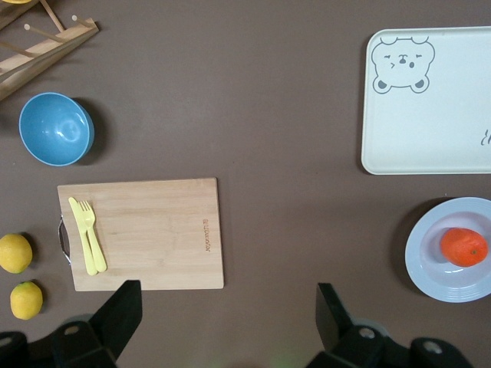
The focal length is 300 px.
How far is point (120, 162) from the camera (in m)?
0.607
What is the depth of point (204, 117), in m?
0.584
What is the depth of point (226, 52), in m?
0.560
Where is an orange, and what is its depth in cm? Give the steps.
Location: (462, 245)
Edges: (464, 228), (464, 266)
Apparent span = 266 - 228 = 38 px
Physical span ≈ 7.2 cm
Distance from the camera = focal length × physical span / apparent span = 300 × 7.2 / 38 = 56.8 cm
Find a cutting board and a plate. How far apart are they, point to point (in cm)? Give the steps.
Cutting board: at (157, 228), depth ≈ 61.6 cm
Plate: at (426, 113), depth ≈ 56.3 cm
Gap in the image plane ≈ 57.5 cm
Depth gap = 61.6 - 56.3 = 5.3 cm
Total distance = √(gap in the image plane² + depth gap²) = √(57.5² + 5.3²) = 57.7 cm
